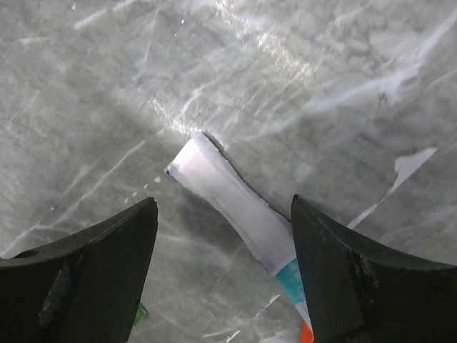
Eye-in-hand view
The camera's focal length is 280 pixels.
### The blue strip @ column 289, row 278 sits on which side of the fingers, left or right?
right

